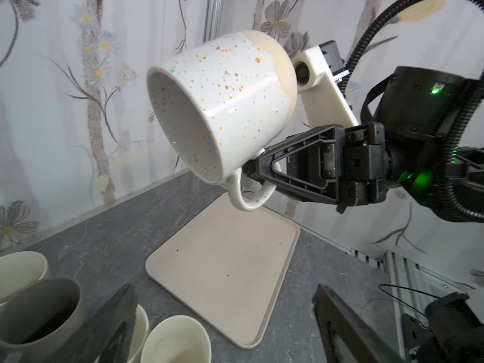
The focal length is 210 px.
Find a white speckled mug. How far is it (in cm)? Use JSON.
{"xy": [224, 91], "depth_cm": 12.3}
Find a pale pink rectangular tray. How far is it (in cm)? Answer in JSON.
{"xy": [219, 265], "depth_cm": 48.2}
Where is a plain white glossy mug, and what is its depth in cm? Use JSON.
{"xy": [178, 341], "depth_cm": 29.0}
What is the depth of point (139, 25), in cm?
53.3
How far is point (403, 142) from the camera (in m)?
0.216
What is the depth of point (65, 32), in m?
0.418
